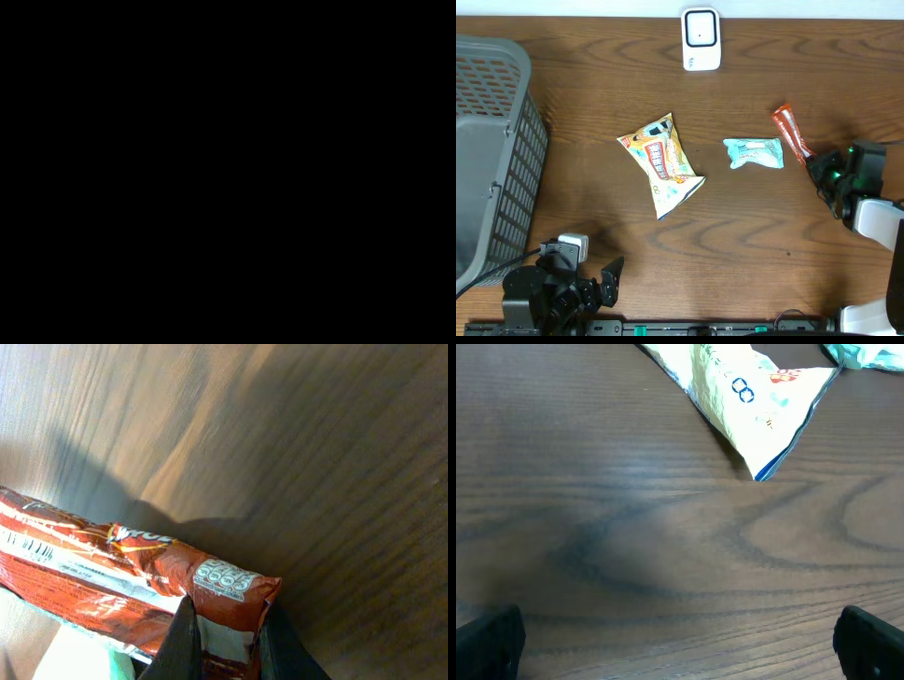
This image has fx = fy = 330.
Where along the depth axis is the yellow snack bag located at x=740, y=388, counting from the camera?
8.7 in
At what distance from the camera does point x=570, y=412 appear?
9.2 in
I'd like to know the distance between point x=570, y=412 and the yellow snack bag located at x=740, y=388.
4.8 in
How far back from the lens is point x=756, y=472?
8.9 in
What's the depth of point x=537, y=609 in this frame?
7.1 in
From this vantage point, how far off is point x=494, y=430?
8.4 in
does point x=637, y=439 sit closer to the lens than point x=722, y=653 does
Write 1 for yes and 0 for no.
0
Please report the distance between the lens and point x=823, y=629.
8.9 in
